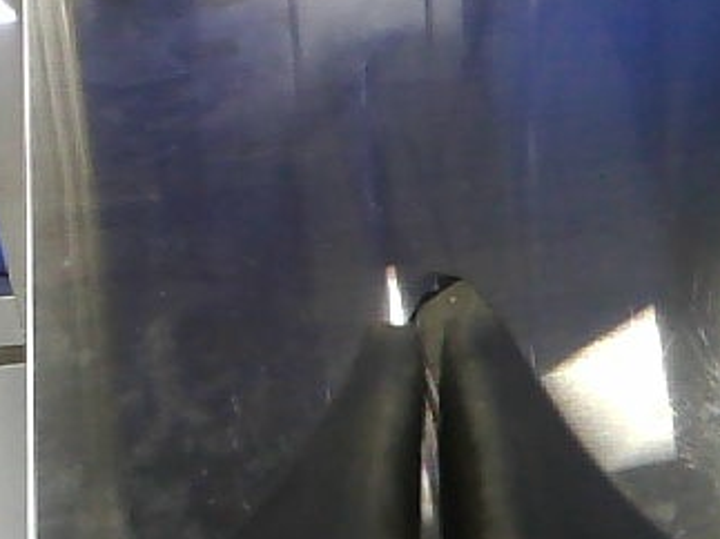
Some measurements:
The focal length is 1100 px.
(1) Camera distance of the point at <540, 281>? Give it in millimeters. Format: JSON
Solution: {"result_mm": 420}
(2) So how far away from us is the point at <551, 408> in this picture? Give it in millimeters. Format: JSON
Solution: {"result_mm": 98}
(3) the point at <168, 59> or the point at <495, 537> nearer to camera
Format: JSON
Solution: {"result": "point at <495, 537>"}
